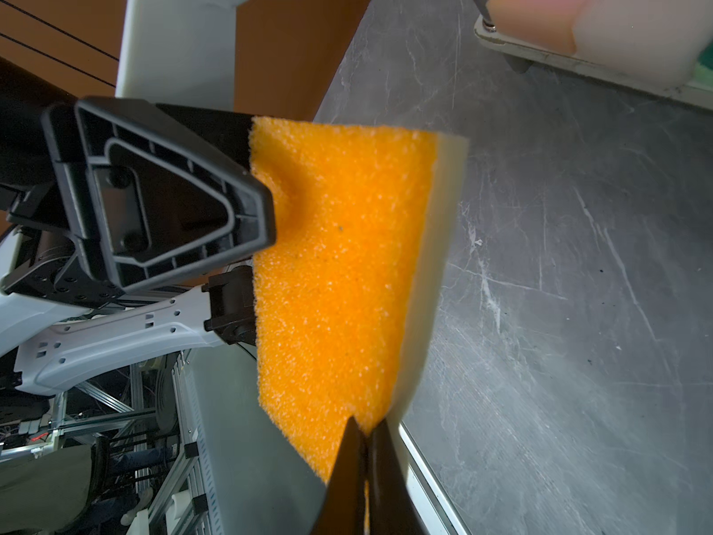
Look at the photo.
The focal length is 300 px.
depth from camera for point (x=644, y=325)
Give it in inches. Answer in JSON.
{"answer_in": 8.3}

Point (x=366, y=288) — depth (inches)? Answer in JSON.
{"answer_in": 3.5}

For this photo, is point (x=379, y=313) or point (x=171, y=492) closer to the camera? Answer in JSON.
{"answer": "point (x=379, y=313)"}

